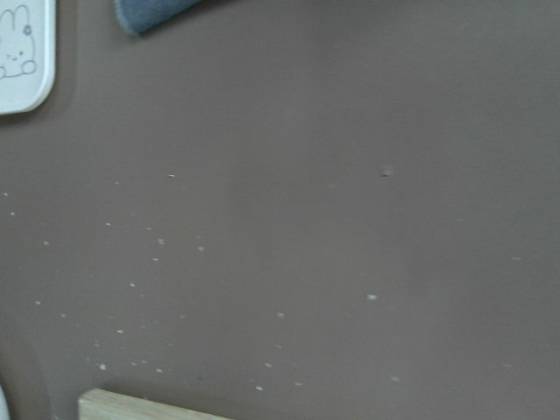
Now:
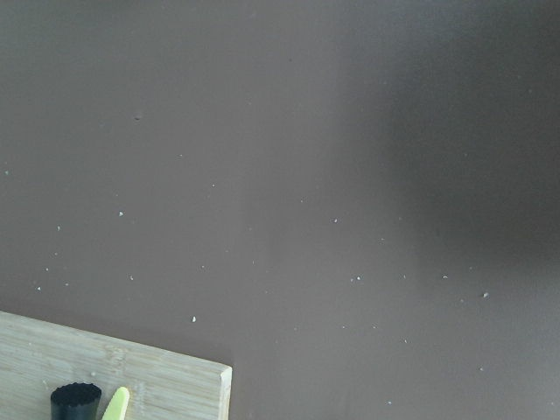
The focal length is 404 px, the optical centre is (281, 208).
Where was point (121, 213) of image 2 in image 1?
[370, 297]
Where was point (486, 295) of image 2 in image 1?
out of view
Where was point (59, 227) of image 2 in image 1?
[280, 313]
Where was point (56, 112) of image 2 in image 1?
[261, 171]
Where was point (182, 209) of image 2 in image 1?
[466, 291]
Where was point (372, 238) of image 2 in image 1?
out of view
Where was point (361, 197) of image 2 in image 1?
out of view
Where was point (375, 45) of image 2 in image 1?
out of view
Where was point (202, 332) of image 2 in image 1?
out of view
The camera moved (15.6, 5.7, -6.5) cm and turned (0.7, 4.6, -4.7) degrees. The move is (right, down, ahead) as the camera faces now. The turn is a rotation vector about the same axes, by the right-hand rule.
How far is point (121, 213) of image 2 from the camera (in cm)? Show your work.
Same point in image 1: (370, 297)
Lens distortion: small
With the camera's turn undone = (370, 297) rotated by (-0.7, -4.6, 4.7) degrees = (329, 307)
Disparity in x = 329 − 121 = 208 px
Pixels from centre = 329 − 281 = 48 px
Depth = (focal length × move right − pixels from centre × move ahead) ÷ disparity = (404 × 15.6 − 48 × (-6.5)) ÷ 208 = (6302.4 − (-312)) ÷ 208 = 6614.4 ÷ 208 = 31.8 cm
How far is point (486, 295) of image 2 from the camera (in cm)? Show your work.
Same point in image 1: out of view, so can't triangulate
Depth ≈ 23.8 cm
